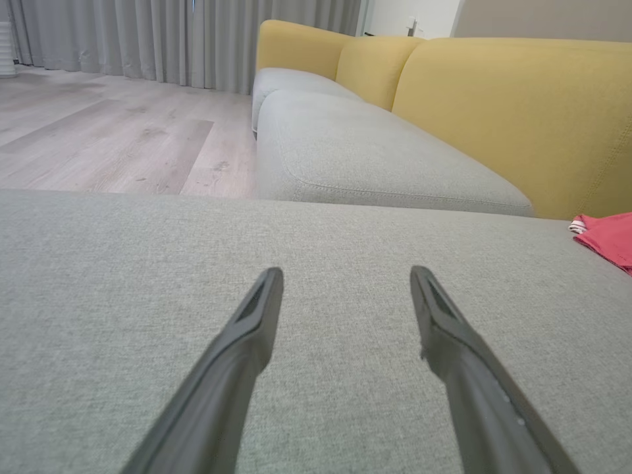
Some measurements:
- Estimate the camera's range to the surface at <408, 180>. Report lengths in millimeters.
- 579 millimeters.
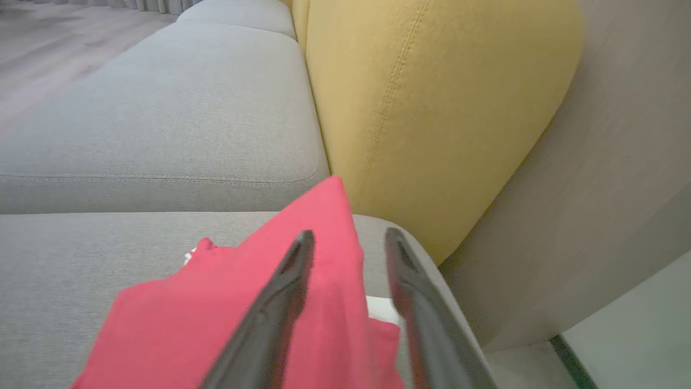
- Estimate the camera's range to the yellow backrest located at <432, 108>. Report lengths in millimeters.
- 345 millimeters.
